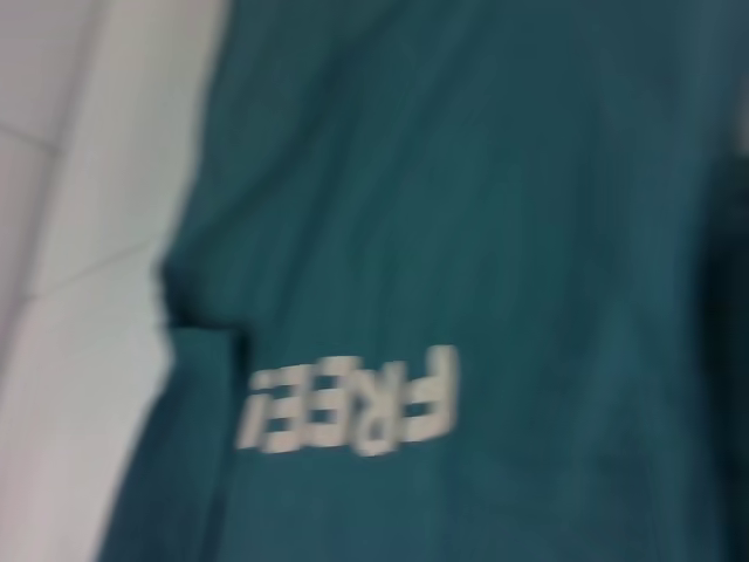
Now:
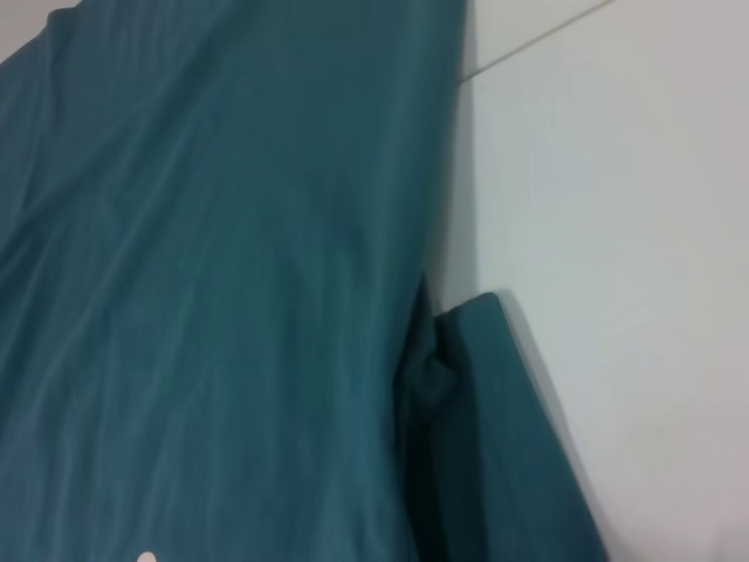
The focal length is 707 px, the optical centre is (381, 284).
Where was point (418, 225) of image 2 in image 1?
[721, 70]
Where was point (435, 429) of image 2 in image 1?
[725, 261]
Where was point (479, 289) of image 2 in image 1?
out of view
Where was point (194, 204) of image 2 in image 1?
[480, 50]
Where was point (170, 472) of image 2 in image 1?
[464, 285]
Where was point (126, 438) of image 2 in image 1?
[424, 256]
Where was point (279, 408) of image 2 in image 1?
[565, 237]
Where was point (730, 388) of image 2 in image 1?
out of view
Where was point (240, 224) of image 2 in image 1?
[526, 69]
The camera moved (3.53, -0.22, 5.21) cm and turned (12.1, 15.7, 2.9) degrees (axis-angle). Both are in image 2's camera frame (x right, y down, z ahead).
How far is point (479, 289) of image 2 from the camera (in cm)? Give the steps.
Same point in image 1: out of view, so can't triangulate
Depth: about 26.2 cm
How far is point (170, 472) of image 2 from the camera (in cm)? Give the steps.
Same point in image 1: (464, 285)
Lens distortion: small
Without the rotation = (464, 285) rotated by (-12.1, -15.7, -2.9) degrees = (272, 439)
Parallax in x = 272 - 170 = 102 px
Pixels from centre = 272 - 381 = -109 px
Depth = (focal length * move right - pixels from centre * move ahead) / parallax = (707 * 3.53 - (-109) * 5.21) / 102 = (2495.71 - (-567.89)) / 102 = 3063.6 / 102 = 30.0 cm
